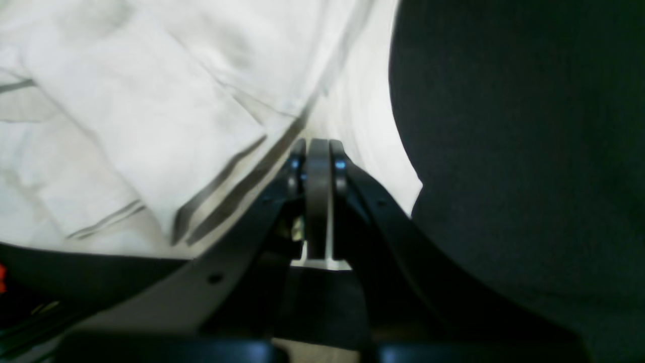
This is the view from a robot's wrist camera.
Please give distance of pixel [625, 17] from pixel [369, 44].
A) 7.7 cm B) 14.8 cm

B) 14.8 cm

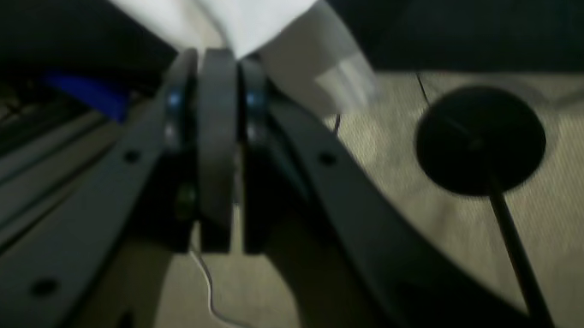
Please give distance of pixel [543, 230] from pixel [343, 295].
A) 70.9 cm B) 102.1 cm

B) 102.1 cm

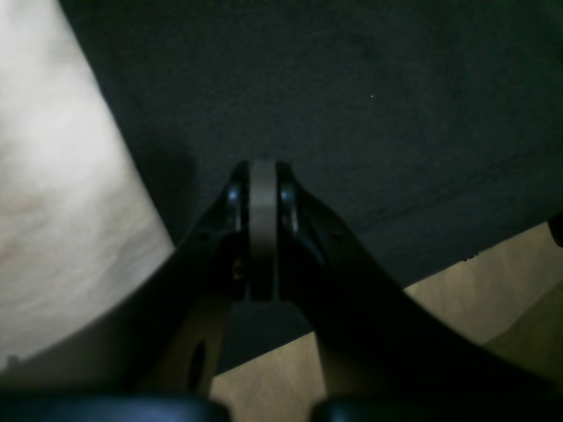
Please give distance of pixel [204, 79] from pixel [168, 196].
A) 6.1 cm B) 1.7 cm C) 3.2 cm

A) 6.1 cm

